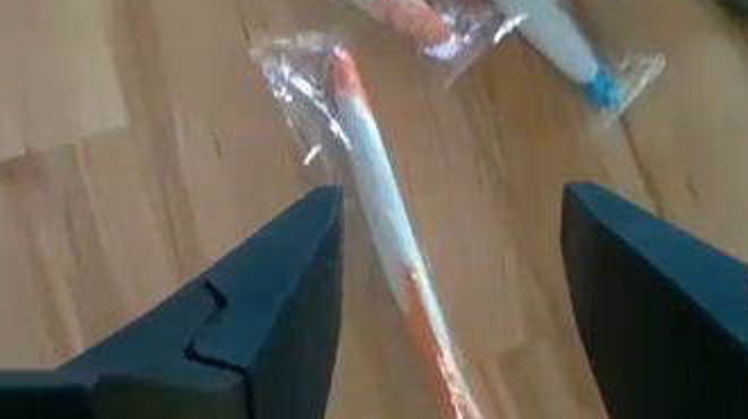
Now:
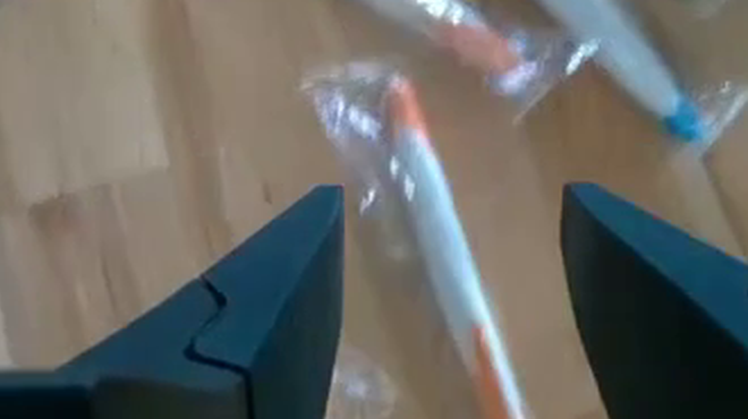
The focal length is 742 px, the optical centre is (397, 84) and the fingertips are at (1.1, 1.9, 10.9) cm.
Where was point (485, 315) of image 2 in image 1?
[417, 259]
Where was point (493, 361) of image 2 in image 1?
[423, 300]
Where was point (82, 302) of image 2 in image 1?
[46, 247]
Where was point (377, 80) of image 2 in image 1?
[321, 49]
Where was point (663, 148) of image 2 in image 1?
[582, 111]
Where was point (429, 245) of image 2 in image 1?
[367, 196]
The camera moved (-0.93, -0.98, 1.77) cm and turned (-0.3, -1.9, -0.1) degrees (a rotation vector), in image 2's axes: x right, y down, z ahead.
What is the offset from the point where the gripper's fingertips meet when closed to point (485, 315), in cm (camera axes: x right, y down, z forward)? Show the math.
In image 1: (417, 259)
Lens distortion: small
Corrected for the turn = (417, 259) rotated by (0.3, 1.9, 0.1) degrees = (441, 255)
Parallax in y = 255 - 315 = -60 px
Pixels from centre = 255 - 84 = 171 px
Depth = (focal length × move down - pixels from centre × move ahead) / parallax = (742 × (-0.98) - 171 × 1.77) / (-60) = (-727.16 - 302.67) / (-60) = -1029.83 / (-60) = 17.2 cm
Right of the camera = (x - centre x) × depth / focal length = (485 - 397) × 17.2 / 742 = 2.0 cm
Down from the camera = (y - centre y) × depth / focal length = (315 - 84) × 17.2 / 742 = 5.4 cm
Offset = (right, down, depth) - fingertips = (2.0, 5.4, 17.2) - (1.1, 1.9, 10.9) = (0.9, 3.5, 6.3) cm
Would closing now pinch that exact spot? no
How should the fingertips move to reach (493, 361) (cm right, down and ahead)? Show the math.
In image 1: (423, 300)
Lens distortion: small
Corrected for the turn = (423, 300) rotated by (0.3, 1.9, 0.1) degrees = (447, 296)
Parallax in y = 296 - 361 = -65 px
Pixels from centre = 296 - 84 = 212 px
Depth = (focal length × move down - pixels from centre × move ahead) / parallax = (742 × (-0.98) - 212 × 1.77) / (-65) = (-727.16 - 375.24) / (-65) = -1102.4 / (-65) = 17.0 cm
Right of the camera = (x - centre x) × depth / focal length = (493 - 397) × 17.0 / 742 = 2.2 cm
Down from the camera = (y - centre y) × depth / focal length = (361 - 84) × 17.0 / 742 = 6.3 cm
Offset = (right, down, depth) - fingertips = (2.2, 6.3, 17.0) - (1.1, 1.9, 10.9) = (1.1, 4.4, 6.1) cm
Would closing now pinch that exact spot? no
